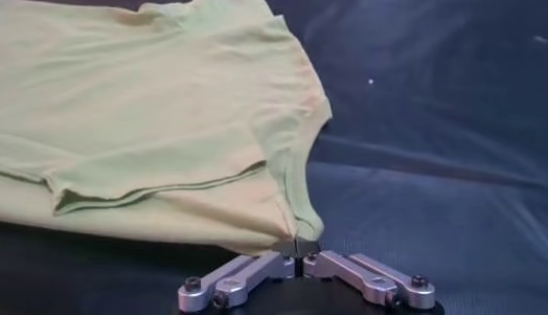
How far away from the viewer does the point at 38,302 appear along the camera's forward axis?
9.79 inches

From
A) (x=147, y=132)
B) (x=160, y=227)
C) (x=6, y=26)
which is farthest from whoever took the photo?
(x=6, y=26)

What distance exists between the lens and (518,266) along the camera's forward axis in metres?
0.263

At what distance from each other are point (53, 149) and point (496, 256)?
1.307 feet

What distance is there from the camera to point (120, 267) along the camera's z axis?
265mm

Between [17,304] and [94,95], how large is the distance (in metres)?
0.219

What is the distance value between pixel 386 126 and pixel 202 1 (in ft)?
1.041

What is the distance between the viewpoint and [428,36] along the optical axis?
1.519ft

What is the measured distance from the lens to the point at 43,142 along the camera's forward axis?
1.088 ft

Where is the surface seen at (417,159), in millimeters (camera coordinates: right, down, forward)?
(139, 2, 331)

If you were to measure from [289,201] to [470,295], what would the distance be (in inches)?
6.00

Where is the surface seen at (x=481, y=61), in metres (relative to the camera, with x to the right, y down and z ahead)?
(0.262, -0.121, 0.430)

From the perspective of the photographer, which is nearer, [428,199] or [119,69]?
[428,199]

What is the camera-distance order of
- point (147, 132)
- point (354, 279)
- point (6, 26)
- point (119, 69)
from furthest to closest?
point (6, 26)
point (119, 69)
point (147, 132)
point (354, 279)

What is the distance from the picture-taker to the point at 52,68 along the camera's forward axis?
411 millimetres

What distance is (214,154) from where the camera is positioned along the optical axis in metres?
0.311

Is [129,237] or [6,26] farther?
[6,26]

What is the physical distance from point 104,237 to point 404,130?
299mm

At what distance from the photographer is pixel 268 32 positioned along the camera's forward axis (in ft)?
1.446

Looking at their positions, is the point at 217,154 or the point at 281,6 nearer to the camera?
the point at 217,154

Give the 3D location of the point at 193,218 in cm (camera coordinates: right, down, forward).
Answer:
(-6.2, 4.7, 26.8)

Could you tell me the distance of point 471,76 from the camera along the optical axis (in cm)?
41.1

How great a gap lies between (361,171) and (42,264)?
27.8cm
